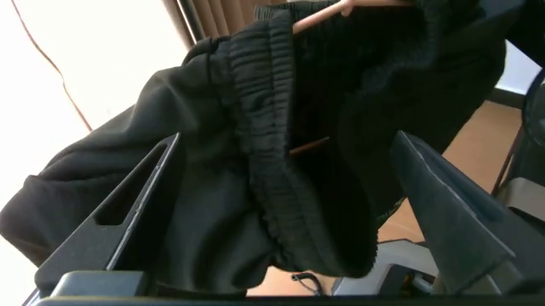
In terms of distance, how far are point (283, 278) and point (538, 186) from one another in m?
0.913

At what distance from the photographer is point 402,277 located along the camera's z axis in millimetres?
837

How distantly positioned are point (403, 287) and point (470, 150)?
0.781 metres

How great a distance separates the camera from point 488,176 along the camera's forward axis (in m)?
1.183

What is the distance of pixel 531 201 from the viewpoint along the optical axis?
35.9 centimetres

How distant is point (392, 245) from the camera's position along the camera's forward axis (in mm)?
887

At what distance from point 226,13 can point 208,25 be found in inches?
3.53

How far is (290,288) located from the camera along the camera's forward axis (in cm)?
108.2

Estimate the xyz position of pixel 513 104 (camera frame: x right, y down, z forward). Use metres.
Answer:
(1.173, -0.235, 1.315)

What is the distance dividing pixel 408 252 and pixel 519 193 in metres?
0.576

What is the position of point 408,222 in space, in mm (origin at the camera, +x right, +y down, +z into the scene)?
(575, 290, 1143)

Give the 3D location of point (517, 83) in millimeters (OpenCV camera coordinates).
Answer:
(1122, -314, 1241)

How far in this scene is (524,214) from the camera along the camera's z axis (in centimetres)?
35.4

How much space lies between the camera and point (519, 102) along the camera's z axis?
130.5cm

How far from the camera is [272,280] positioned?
1.097 metres

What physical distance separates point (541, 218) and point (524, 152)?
100mm

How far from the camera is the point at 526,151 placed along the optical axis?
39.6 cm
